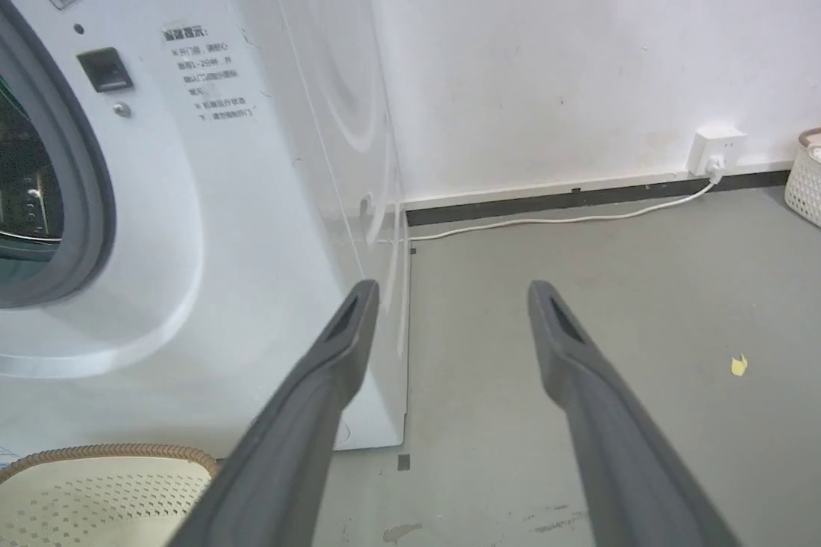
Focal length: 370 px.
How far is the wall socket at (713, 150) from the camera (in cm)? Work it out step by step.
True size: about 10.6 cm
Endpoints: (692, 145), (738, 158)
Size in pixels = sqrt((738 - 692)^2 + (158 - 145)^2) = 48 px
Distance from the camera = focal length * true size / size in pixels = 370 * 10.6 / 48 = 81.7 cm
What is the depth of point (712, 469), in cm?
44.9
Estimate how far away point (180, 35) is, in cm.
17.6
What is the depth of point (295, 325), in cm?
31.4
